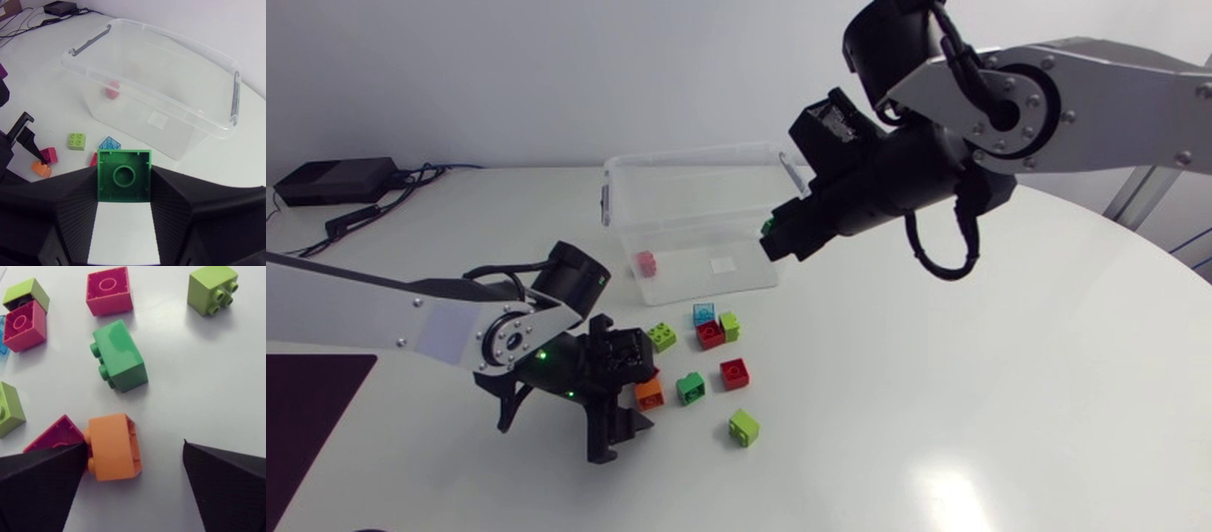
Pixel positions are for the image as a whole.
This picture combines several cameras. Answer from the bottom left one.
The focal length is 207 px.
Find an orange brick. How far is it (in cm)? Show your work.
Location: (117, 447)
Opposite edges: (108, 415), (116, 480)
Size in the image = √((116 − 108)² + (480 − 415)²) = 65 px
Physical size ≈ 3.0 cm
Depth = focal length × physical size ÷ size in the image = 207 × 3.0 ÷ 65 = 9.6 cm
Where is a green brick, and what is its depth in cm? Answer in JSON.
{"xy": [119, 356], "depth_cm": 10.8}
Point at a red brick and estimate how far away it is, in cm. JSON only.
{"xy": [56, 434], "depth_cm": 11.5}
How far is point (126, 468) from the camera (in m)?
0.09
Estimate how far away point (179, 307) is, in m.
0.15
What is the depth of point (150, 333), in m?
0.14
